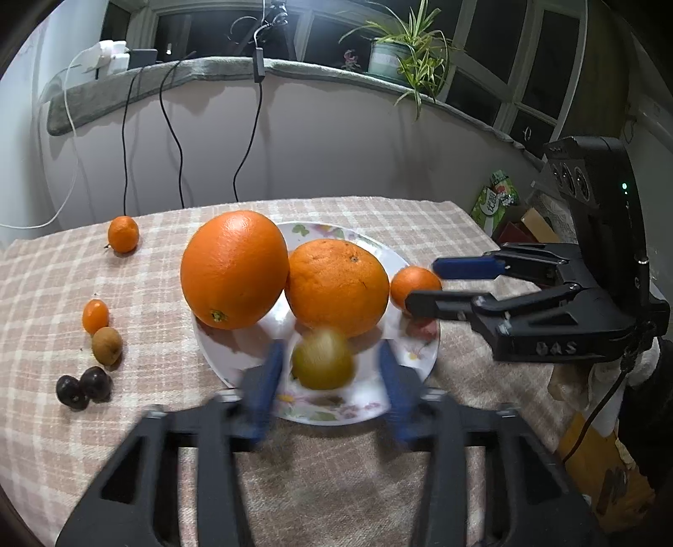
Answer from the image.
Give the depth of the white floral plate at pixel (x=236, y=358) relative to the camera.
roughly 6 inches
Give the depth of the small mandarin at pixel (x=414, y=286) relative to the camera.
roughly 6 inches
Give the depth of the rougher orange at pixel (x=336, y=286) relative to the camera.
roughly 6 inches
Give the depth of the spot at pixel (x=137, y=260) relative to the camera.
roughly 8 inches
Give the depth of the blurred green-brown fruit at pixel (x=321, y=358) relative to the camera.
roughly 4 inches
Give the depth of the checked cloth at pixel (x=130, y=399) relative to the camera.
roughly 5 inches
